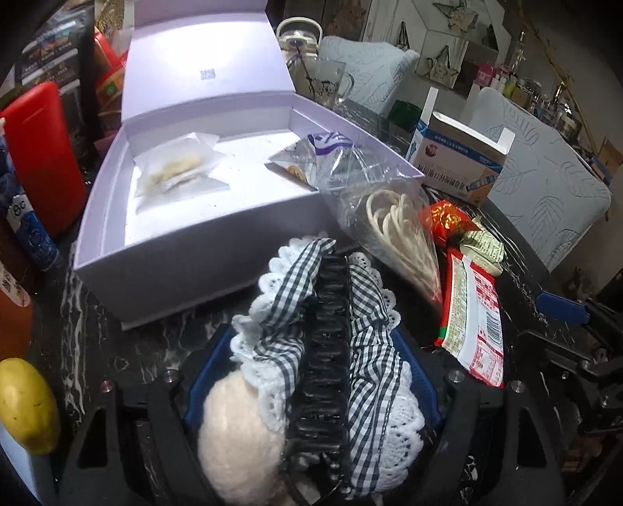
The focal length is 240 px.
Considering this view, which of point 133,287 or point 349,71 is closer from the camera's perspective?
point 133,287

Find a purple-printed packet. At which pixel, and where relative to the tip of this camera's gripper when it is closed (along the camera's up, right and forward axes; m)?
(312, 155), offset (0.121, 0.002, 0.049)

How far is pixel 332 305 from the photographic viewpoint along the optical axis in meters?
0.098

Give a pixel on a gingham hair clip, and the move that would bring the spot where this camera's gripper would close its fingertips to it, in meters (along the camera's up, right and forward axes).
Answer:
[327,342], offset (0.004, 0.007, -0.043)

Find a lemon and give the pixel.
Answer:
[25,405]

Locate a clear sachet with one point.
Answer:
(179, 167)

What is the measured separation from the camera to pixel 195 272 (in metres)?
0.110

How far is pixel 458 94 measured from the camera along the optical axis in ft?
4.453

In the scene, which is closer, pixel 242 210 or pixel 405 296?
pixel 242 210

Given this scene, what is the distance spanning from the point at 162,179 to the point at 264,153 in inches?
4.51

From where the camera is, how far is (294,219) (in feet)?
0.392

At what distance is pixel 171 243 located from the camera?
0.293 ft

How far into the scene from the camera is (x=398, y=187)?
134 mm

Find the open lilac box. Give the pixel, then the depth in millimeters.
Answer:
[187, 249], 97 millimeters

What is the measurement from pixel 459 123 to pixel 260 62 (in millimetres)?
264

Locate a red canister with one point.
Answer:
(43, 155)

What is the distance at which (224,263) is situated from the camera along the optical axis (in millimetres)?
116

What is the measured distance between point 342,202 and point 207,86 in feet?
0.810

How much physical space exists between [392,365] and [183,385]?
0.255 ft

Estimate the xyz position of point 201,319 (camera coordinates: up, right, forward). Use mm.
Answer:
(-33, -62, 125)

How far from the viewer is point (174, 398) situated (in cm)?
6.2

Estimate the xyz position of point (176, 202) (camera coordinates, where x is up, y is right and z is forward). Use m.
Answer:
(0.052, -0.114, 0.176)

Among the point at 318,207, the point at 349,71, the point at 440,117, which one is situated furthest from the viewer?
the point at 349,71
